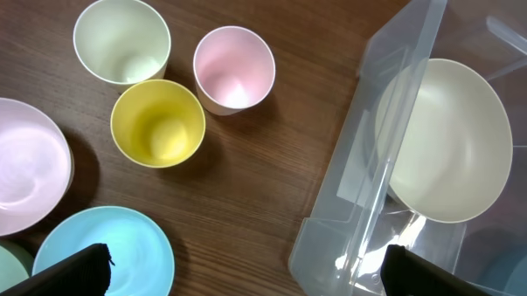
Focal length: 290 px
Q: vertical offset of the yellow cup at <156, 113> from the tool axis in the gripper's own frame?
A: 2.1 cm down
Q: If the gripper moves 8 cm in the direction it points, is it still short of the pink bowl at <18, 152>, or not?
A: yes
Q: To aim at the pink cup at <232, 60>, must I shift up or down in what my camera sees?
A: up
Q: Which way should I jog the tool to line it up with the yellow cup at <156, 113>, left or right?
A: left
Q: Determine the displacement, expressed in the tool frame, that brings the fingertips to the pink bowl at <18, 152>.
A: 23.1 cm left, then 4.7 cm down, then 18.5 cm forward
